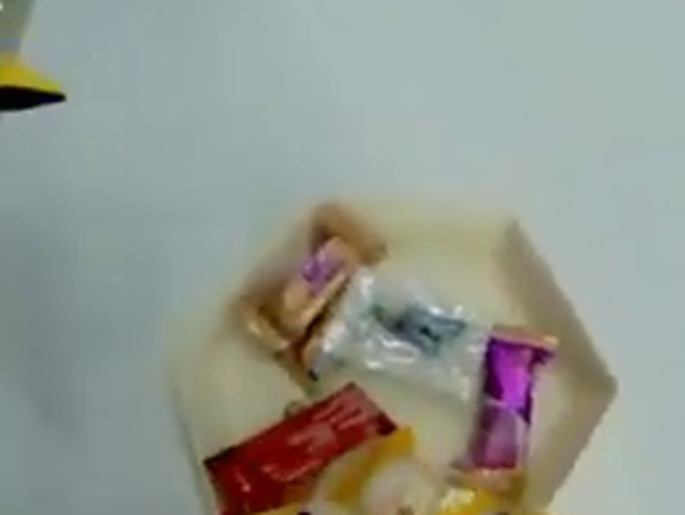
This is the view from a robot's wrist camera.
Tell me how far into the scene the surface at (261, 408) sits, measured from the camera. Report lengths in millimeters.
285
Tell me how far into the scene the surface at (576, 455) sits, measured from the camera. Report lengths in millimeters.
225
Tell me how far into the scene the surface at (43, 172) sits, measured from the camera. Report lengths in millimeters.
411
Tell me how far into the scene the surface at (489, 206) sits, measured from the camera. Report lengths in millimeters.
344
Tell me how far into the scene the surface at (539, 243) sits, measured from the camera. Report lengths in millimeters.
326
Tell me how far into the scene the surface at (434, 377) sits, measured from the camera. Report lengths in millimeters.
266
